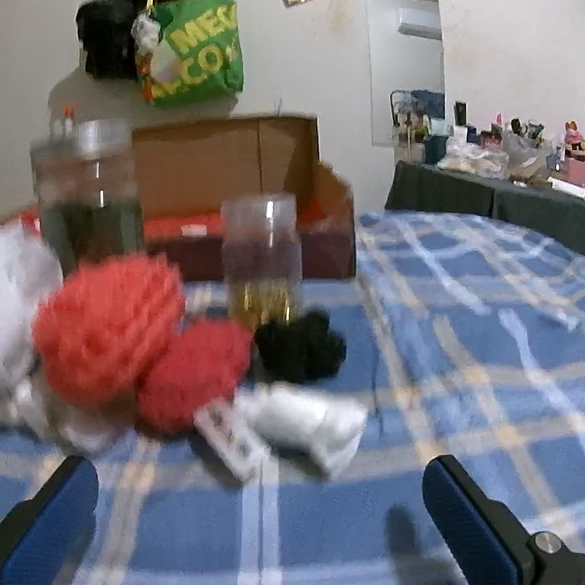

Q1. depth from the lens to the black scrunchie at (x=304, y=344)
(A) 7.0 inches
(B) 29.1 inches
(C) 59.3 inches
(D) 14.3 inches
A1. A

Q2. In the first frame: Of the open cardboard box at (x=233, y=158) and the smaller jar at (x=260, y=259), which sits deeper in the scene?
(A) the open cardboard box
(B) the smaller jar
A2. A

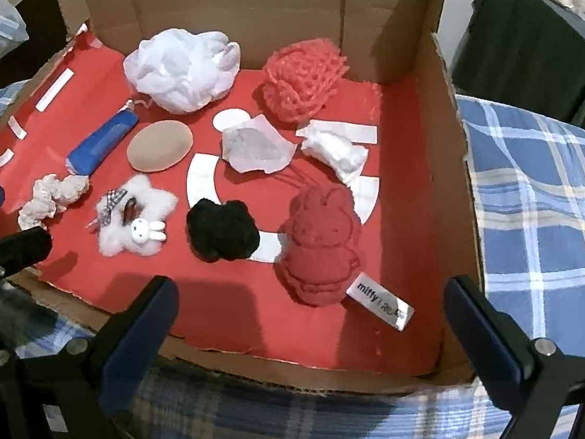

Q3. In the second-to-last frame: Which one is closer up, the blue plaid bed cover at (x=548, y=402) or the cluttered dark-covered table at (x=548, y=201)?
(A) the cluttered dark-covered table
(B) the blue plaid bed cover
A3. B

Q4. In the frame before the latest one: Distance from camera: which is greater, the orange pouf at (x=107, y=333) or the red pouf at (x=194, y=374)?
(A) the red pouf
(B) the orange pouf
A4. A

